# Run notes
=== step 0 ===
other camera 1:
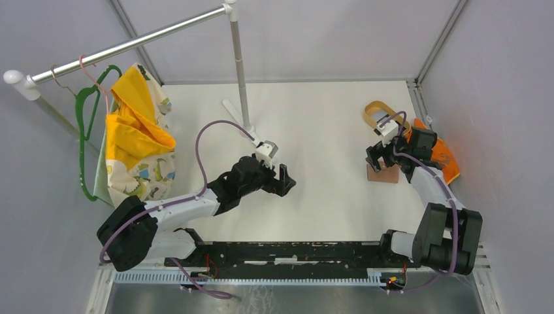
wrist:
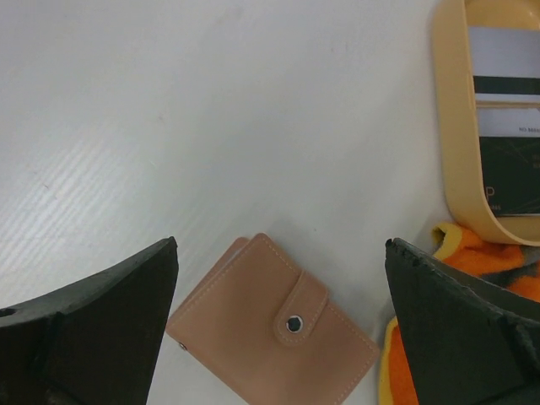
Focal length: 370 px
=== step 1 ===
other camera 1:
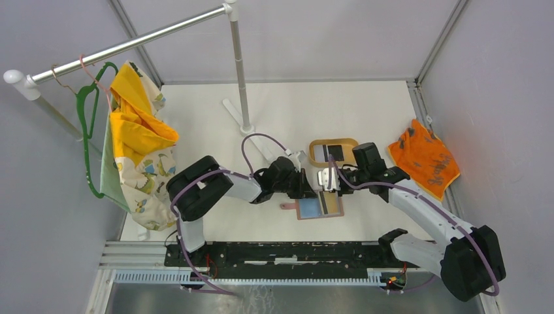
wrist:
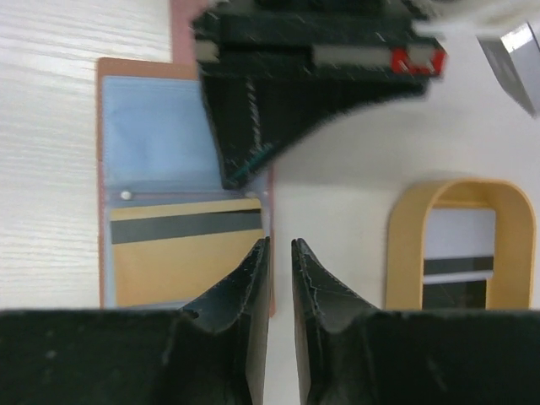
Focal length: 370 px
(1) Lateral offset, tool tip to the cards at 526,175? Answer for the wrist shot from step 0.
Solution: My estimate is 17.0 centimeters right.
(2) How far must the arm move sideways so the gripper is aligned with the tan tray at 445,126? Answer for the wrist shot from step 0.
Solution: 11.0 centimeters right, approximately.
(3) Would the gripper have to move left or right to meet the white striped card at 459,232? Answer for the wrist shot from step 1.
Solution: The white striped card at 459,232? right.
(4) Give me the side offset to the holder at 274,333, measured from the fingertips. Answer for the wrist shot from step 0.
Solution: About 0.4 centimeters left.
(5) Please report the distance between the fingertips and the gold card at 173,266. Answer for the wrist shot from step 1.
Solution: I'd put it at 8.7 centimeters.
